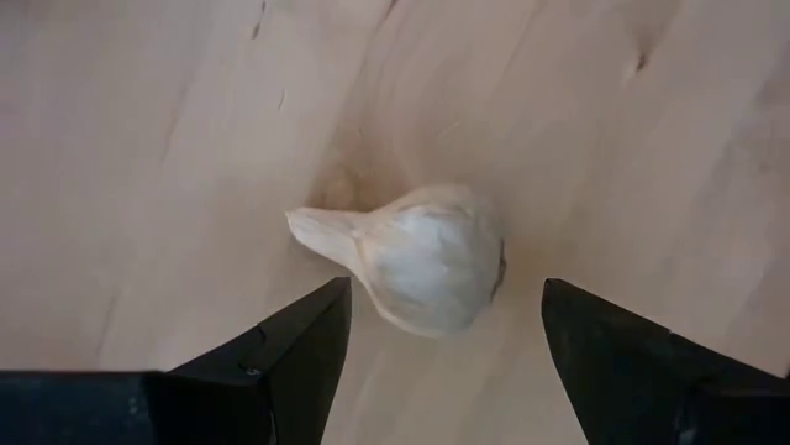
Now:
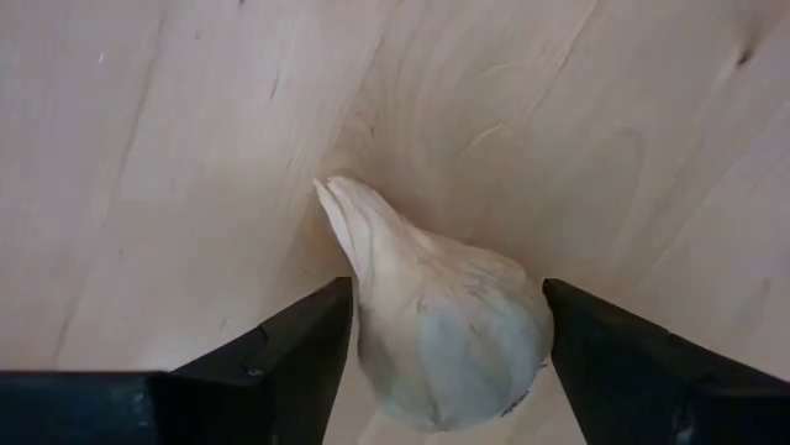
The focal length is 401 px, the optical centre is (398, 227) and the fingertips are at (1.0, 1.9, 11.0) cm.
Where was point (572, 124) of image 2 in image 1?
[513, 119]
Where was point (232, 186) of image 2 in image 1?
[249, 182]
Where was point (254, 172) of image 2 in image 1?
[266, 170]
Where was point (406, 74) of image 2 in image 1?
[384, 86]
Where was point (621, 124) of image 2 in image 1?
[550, 117]
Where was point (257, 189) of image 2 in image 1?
[269, 184]
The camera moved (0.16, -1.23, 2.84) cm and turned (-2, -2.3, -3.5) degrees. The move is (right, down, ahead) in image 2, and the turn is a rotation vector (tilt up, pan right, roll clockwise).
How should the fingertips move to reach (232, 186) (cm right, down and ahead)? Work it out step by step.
Same point in image 1: (249, 182)
Lens distortion: small
Corrected for the turn = (249, 182) rotated by (2, 2.3, 3.5) degrees = (270, 160)
Shift in x = 270 − 232 = 38 px
Pixels from centre = 270 − 398 = -128 px
Depth = (focal length × move right − pixels from centre × move ahead) ÷ shift = (401 × 0.16 − (-128) × 2.84) ÷ 38 = (64.16 − (-363.52)) ÷ 38 = 427.68 ÷ 38 = 11.3 cm
Right of the camera = (x − centre x) × depth ÷ focal length = (232 − 398) × 11.3 ÷ 401 = -4.7 cm
Down from the camera = (y − centre y) × depth ÷ focal length = (186 − 227) × 11.3 ÷ 401 = -1.2 cm
From the fingertips = (right, down, depth) − fingertips = (-4.7, -1.2, 11.3) − (1.0, 1.9, 11.0) = (-5.7, -3.1, 0.3) cm
Is that point where the fingertips would close? no
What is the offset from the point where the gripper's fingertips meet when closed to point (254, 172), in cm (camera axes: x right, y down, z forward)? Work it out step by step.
Same point in image 1: (266, 170)
Lens distortion: small
Corrected for the turn = (266, 170) rotated by (2, 2.3, 3.5) degrees = (287, 149)
Shift in x = 287 − 254 = 33 px
Pixels from centre = 287 − 398 = -111 px
Depth = (focal length × move right − pixels from centre × move ahead) ÷ shift = (401 × 0.16 − (-111) × 2.84) ÷ 33 = (64.16 − (-315.24)) ÷ 33 = 379.4 ÷ 33 = 11.5 cm
Right of the camera = (x − centre x) × depth ÷ focal length = (254 − 398) × 11.5 ÷ 401 = -4.1 cm
Down from the camera = (y − centre y) × depth ÷ focal length = (172 − 227) × 11.5 ÷ 401 = -1.6 cm
From the fingertips = (right, down, depth) − fingertips = (-4.1, -1.6, 11.5) − (1.0, 1.9, 11.0) = (-5.1, -3.5, 0.5) cm
Is that point where the fingertips would close? no
